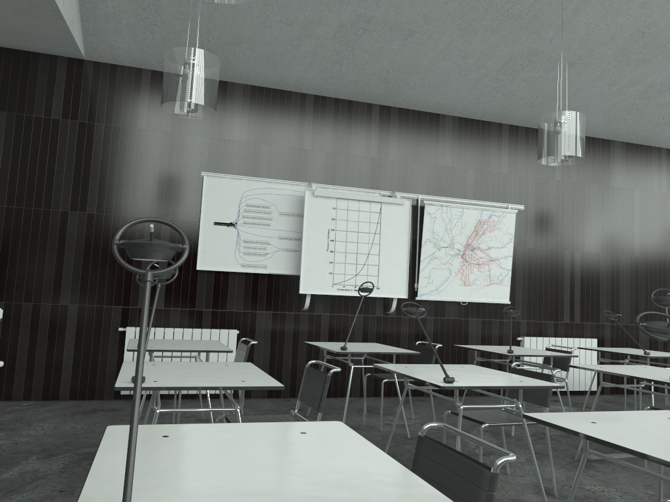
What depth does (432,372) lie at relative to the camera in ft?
10.8

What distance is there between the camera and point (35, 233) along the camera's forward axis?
5358 mm

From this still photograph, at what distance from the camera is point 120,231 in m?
1.18

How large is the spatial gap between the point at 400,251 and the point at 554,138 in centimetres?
212

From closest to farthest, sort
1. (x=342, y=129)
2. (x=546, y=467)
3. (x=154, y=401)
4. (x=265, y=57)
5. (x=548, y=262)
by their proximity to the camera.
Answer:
(x=154, y=401)
(x=546, y=467)
(x=265, y=57)
(x=342, y=129)
(x=548, y=262)

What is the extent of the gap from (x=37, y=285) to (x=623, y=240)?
678cm

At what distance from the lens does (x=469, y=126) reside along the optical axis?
691cm

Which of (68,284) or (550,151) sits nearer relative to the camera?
(550,151)

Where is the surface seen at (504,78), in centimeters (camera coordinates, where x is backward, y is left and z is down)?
(-624, -182, -186)

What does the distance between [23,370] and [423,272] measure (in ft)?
13.3

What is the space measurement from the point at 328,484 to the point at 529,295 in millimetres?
6169

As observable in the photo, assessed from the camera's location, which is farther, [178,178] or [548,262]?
[548,262]

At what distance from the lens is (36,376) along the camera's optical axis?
5285mm

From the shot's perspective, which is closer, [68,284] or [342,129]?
[68,284]

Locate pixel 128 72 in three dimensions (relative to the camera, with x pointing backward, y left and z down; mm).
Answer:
(-5782, 2057, -1783)

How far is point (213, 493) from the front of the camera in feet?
3.76

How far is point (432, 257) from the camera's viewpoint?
6.46 m

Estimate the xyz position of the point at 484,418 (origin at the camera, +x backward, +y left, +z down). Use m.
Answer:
(-3.29, -0.85, 0.95)

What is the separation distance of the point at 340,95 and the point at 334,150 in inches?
24.2

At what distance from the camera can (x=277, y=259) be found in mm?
5993

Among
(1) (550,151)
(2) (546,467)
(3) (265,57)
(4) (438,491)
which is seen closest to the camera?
(4) (438,491)

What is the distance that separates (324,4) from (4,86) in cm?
308

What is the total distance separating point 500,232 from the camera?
6714 mm
